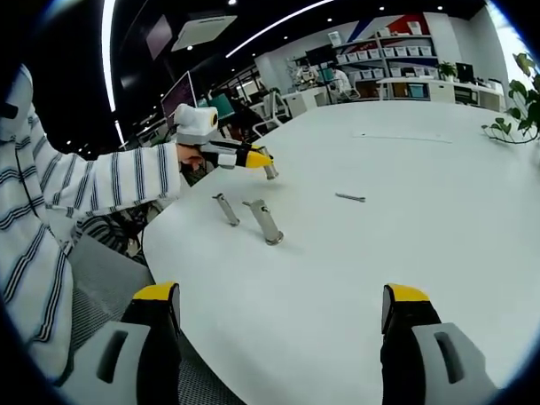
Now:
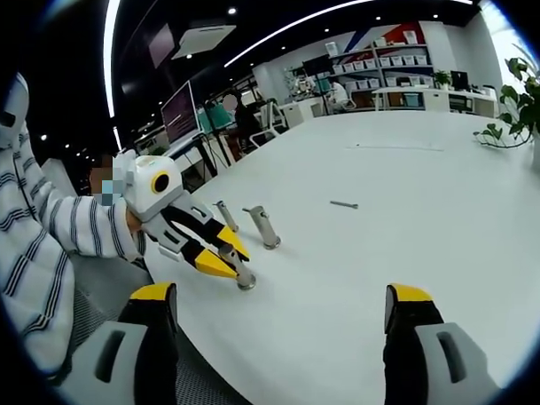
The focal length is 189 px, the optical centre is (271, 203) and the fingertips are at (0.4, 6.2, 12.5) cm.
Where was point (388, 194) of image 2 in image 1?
[395, 186]
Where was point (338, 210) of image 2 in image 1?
[343, 203]
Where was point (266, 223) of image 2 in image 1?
[267, 217]
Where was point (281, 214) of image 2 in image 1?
[284, 207]
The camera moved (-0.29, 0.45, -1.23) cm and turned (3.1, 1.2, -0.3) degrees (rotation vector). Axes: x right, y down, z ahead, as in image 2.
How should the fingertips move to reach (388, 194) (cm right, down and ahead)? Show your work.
Same point in image 1: (395, 186)
Lens distortion: too large to triangulate
Depth by eye ~ 27.3 cm
Right of the camera ~ 19.8 cm
Down from the camera ~ -1.7 cm
Offset = (right, down, depth) - fingertips = (19.8, -1.7, 27.3) - (0.4, 6.2, 12.5) = (19.4, -7.9, 14.8) cm
Between the fingers? no
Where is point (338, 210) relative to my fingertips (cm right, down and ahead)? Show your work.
Same point in image 1: (343, 203)
Lens distortion: small
Without the rotation = (343, 203) rotated by (-3.1, -1.2, 0.3) degrees = (339, 214)
Disparity in y = 214 - 210 = 4 px, too small to triangulate
Depth by eye ~ 28.9 cm
Right of the camera ~ 10.7 cm
Down from the camera ~ 1.1 cm
Offset = (right, down, depth) - fingertips = (10.7, 1.1, 28.9) - (0.4, 6.2, 12.5) = (10.3, -5.1, 16.4) cm
Between the fingers? no
